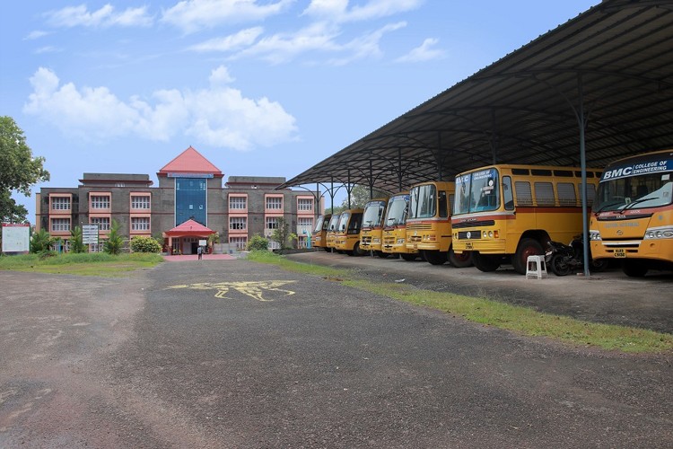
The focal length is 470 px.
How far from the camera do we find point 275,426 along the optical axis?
12.0 feet

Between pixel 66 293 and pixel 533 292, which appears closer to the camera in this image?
pixel 533 292

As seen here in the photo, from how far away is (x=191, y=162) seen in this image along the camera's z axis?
6819 centimetres

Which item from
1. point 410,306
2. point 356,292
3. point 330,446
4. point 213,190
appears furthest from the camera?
point 213,190

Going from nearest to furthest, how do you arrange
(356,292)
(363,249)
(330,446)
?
(330,446) < (356,292) < (363,249)

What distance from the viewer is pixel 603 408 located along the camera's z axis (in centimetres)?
390

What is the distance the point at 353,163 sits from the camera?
30812 mm

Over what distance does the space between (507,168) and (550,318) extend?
21.4ft

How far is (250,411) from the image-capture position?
395cm

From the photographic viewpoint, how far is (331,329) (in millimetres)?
7125

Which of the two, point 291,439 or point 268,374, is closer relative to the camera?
point 291,439

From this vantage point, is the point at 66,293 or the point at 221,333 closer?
the point at 221,333

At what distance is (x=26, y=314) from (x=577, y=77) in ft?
48.7

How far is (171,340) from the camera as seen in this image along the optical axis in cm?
663

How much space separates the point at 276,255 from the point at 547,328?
29.8 metres

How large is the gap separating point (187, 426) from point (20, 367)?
3026 millimetres

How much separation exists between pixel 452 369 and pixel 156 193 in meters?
66.2

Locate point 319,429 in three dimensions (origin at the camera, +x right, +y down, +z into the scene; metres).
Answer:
(-0.13, 1.56, 3.60)

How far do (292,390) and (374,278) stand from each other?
11.0 meters

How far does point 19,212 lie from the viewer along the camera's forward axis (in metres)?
50.4

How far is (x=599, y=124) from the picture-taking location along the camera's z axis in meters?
19.5

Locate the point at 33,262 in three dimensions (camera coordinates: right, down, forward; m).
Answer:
(-19.68, 2.48, 30.75)

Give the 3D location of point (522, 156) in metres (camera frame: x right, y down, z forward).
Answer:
(10.39, -3.78, 26.42)
